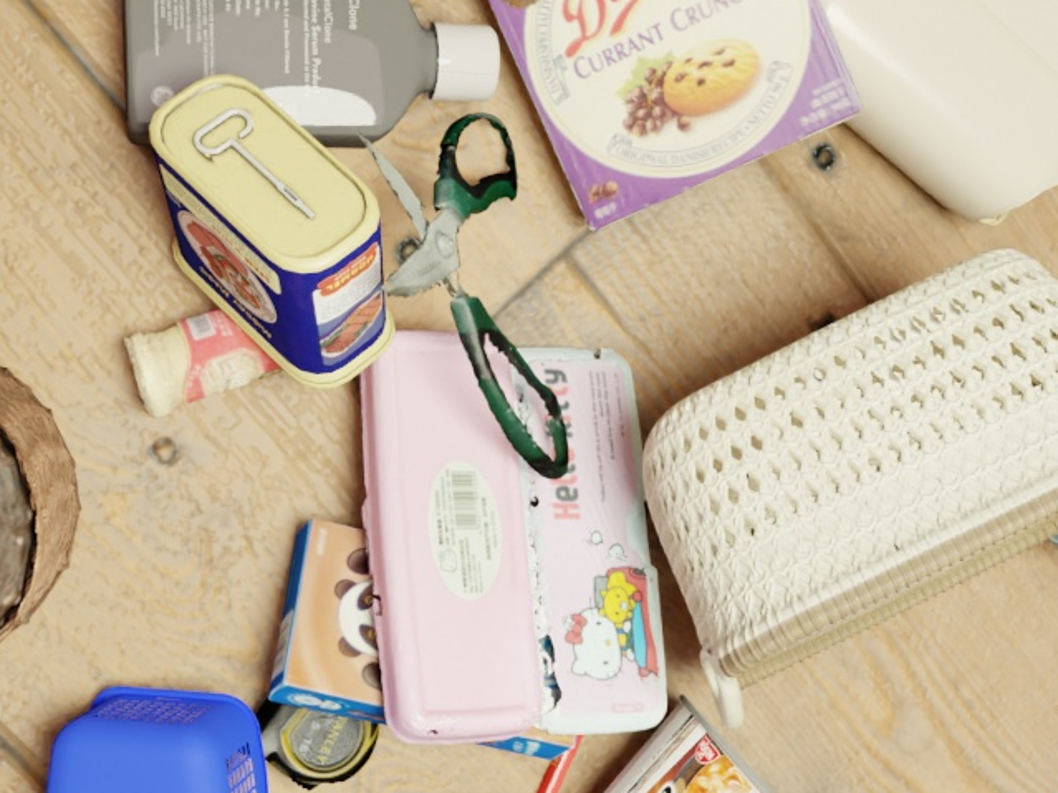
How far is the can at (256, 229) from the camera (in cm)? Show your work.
Edges: (153, 114), (389, 342)
Physical size ≈ 14.5 cm
Size in pixels = √((389 − 153)² + (342 − 114)²) = 328 px
Focal length ≈ 1520 px
Distance = focal length × physical size / size in pixels = 1520 × 14.5 / 328 = 67.2 cm
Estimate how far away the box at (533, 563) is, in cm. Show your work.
Edges: (453, 334), (453, 742)
Physical size ≈ 20.0 cm
Size in pixels = 742 − 334 = 408 px
Distance = focal length × physical size / size in pixels = 1520 × 20.0 / 408 = 74.5 cm
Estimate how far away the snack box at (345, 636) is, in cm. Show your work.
Edges: (269, 678), (571, 742)
Physical size ≈ 15.3 cm
Size in pixels = √((571 − 269)² + (742 − 678)²) = 309 px
Distance = focal length × physical size / size in pixels = 1520 × 15.3 / 309 = 75.3 cm
